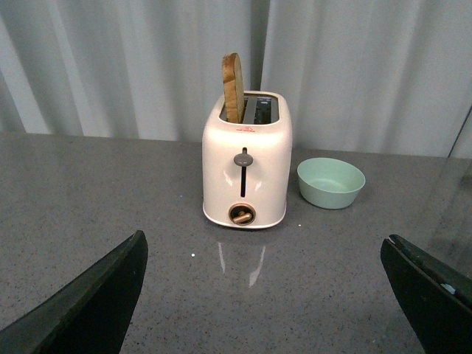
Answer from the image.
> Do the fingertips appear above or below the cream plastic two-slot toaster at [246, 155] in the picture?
below
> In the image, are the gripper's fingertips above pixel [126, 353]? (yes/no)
yes
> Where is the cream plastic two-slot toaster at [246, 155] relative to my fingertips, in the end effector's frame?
right by 0.5 cm, down by 8.7 cm and forward by 25.7 cm
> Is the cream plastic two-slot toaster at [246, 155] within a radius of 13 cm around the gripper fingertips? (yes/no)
no
